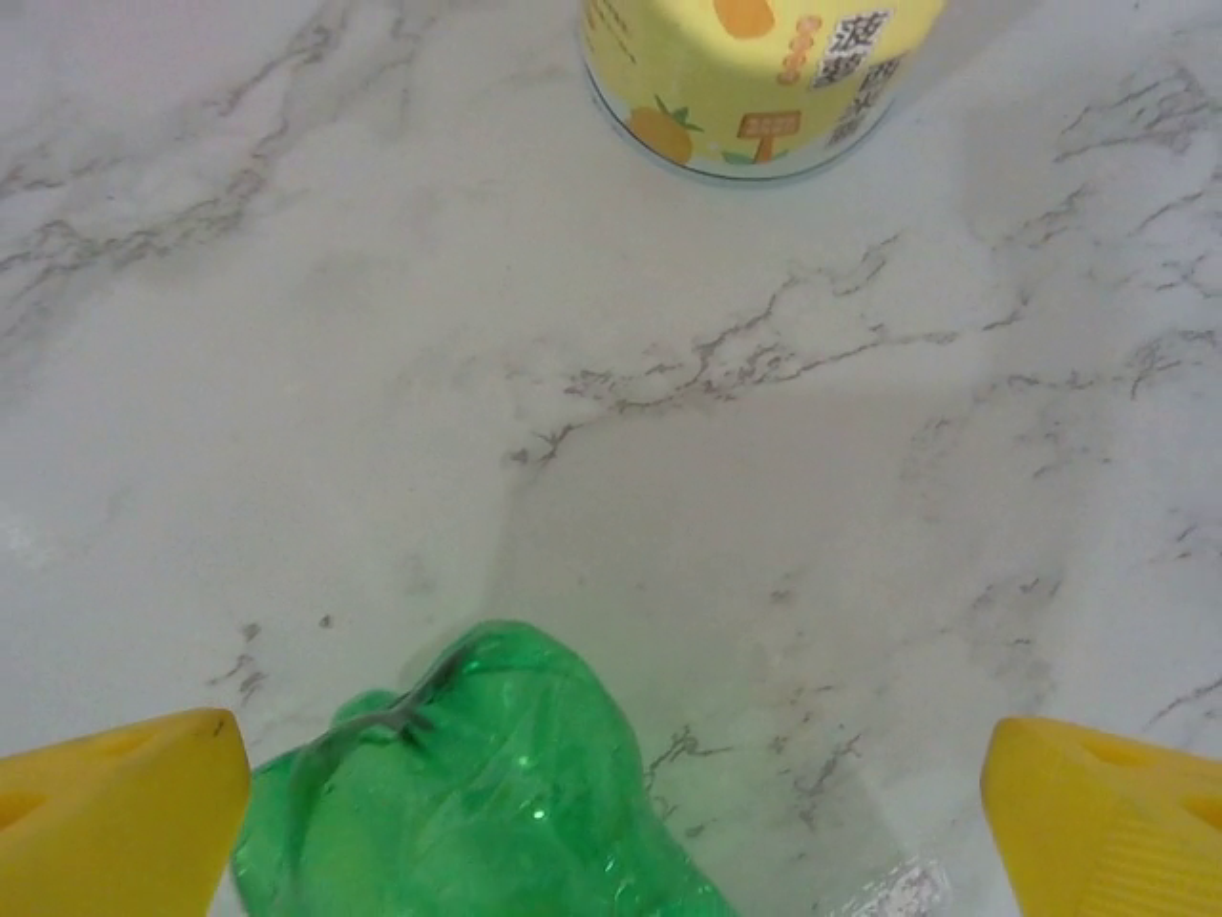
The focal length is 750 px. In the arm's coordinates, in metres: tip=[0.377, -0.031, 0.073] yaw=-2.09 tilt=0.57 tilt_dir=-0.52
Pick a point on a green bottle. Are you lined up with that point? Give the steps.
Green bottle: at (482, 793)
Spot straight below the gripper: (616, 681)
Error right in the picture ≈ -0.020 m
Error up in the picture ≈ -0.011 m
Picture right, in the arm's axes = (cos(yaw), sin(yaw)) = (cos(-2.09), sin(-2.09)) = (-0.496, -0.868)
Picture up, in the arm's axes = (-sin(yaw), cos(yaw)) = (0.868, -0.496)
Move = error right × picture right + error up × picture up = -0.020 × (-0.496, -0.868) + (-0.011) × (0.868, -0.496) = (0.000, 0.023) m
Target = tip + move = (0.377, -0.031) + (0.000, 0.023) = (0.377, -0.008) m
Length of the move = √(0.000² + 0.023²) = 0.023 m
Lined up (within 0.02 m)? 0.023 ≥ 0.02, so no
